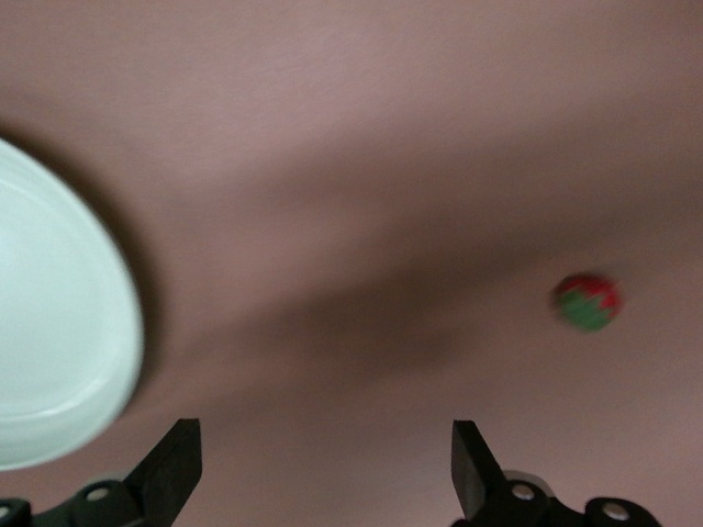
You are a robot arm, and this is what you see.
Q: Estimate depth: the plate located at (54,329). Measure in cm.
A: about 23.8 cm
Q: Estimate depth: the mid-table strawberry located at (586,301). Measure in cm.
A: about 23.9 cm
Q: Estimate depth: the surface at (408,464). Measure in cm.
A: about 28.5 cm
Q: Estimate depth: the surface at (14,227). Measure in cm.
A: about 22.1 cm
